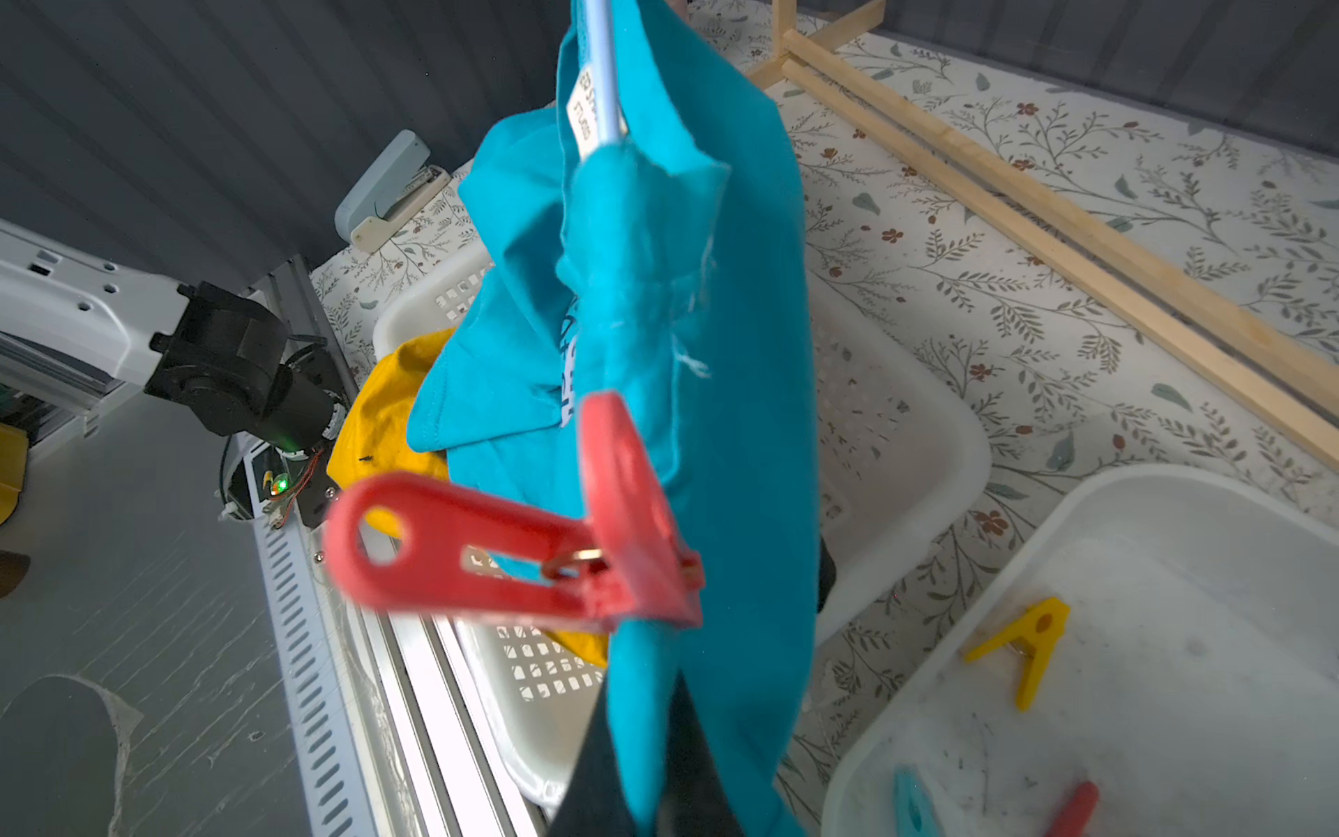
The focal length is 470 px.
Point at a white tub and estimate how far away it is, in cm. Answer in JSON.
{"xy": [1194, 566], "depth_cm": 24.1}
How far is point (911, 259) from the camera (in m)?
0.400
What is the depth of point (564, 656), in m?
0.269
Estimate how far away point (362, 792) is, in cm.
30.7
